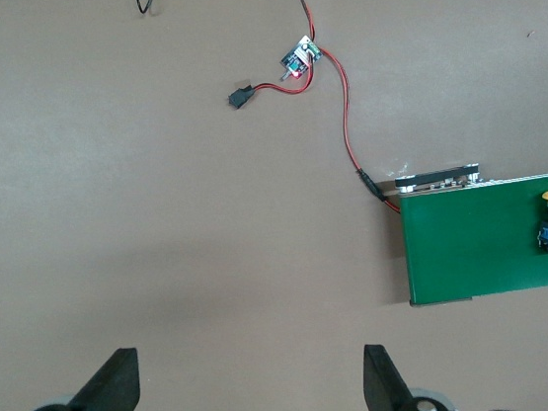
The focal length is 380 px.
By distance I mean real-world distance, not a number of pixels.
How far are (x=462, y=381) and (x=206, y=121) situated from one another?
22.39 inches

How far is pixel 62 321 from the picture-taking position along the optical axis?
61.1cm

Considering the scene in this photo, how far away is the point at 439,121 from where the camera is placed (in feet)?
1.813

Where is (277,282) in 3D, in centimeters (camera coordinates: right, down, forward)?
(0.6, 11.8, 59.0)

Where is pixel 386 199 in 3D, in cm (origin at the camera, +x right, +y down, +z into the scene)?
(16.7, -0.9, 56.6)

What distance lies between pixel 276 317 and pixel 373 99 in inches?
14.17

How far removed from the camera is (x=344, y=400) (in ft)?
1.994

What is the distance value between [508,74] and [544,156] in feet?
0.428

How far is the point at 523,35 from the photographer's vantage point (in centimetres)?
53.4

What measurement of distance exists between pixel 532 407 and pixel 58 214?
80.6cm

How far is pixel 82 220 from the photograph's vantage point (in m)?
0.591

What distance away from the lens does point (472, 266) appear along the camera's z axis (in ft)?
1.652

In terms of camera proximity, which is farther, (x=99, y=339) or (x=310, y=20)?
(x=99, y=339)

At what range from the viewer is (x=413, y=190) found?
0.503 m

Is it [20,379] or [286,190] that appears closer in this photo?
[286,190]

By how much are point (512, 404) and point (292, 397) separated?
352 millimetres

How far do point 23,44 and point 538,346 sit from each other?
905 millimetres

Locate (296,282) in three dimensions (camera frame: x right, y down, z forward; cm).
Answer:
(3.5, 11.8, 58.9)

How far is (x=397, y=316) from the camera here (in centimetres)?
58.9

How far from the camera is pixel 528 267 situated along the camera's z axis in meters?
0.500
